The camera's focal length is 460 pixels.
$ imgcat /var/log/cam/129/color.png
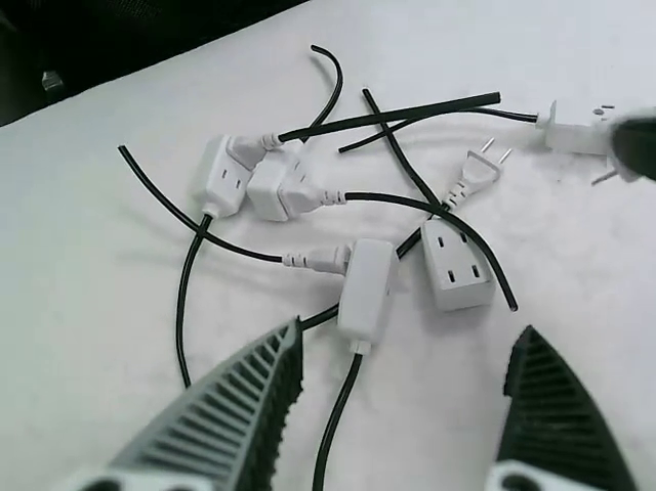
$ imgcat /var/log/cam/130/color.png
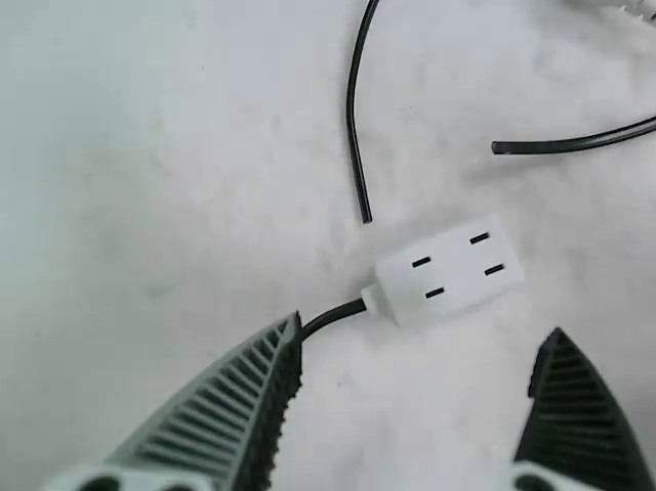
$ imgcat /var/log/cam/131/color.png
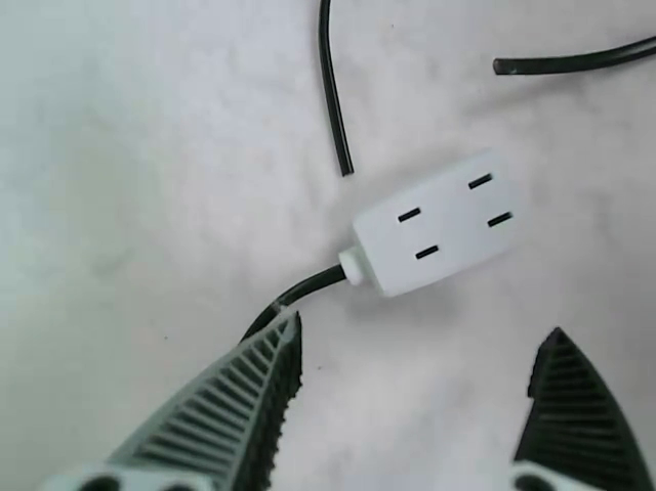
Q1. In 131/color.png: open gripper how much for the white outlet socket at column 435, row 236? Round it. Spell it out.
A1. three centimetres

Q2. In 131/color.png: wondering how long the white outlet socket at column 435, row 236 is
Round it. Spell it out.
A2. five centimetres

